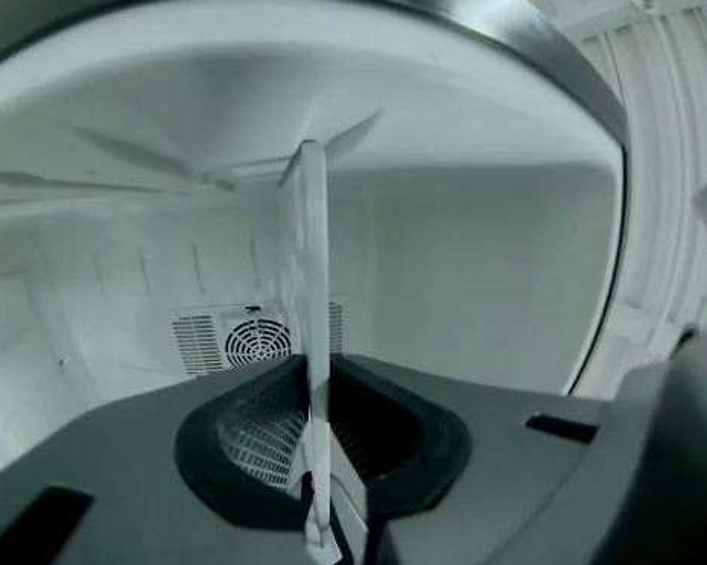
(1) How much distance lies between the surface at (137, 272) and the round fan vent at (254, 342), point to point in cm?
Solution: Approx. 15 centimetres.
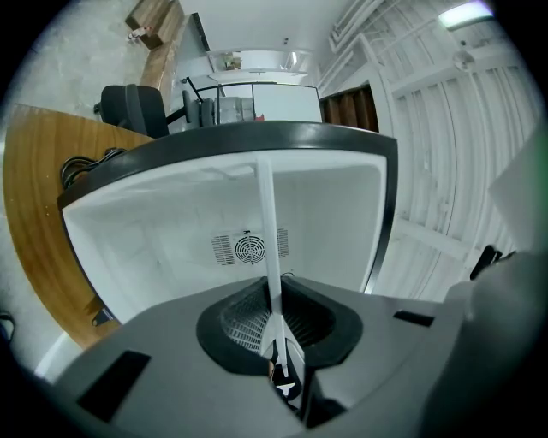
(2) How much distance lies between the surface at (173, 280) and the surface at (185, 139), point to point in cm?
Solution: Approx. 41 centimetres.
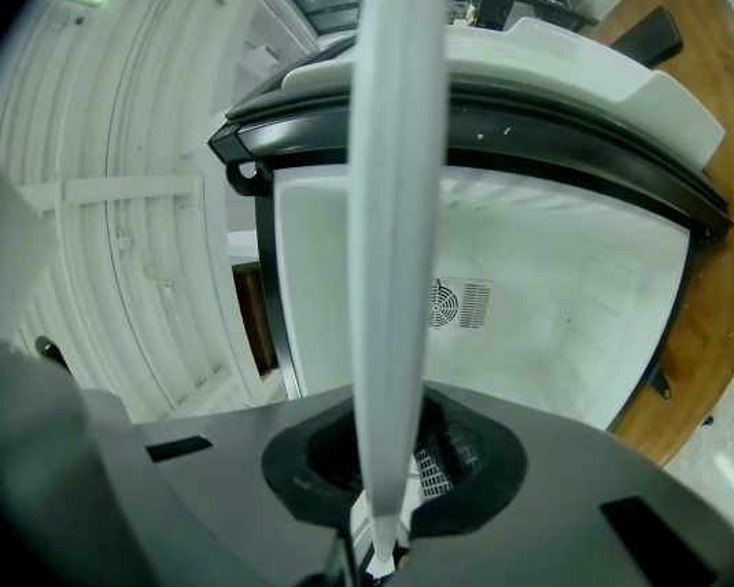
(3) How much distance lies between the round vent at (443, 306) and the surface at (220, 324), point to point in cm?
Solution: Approx. 188 centimetres.
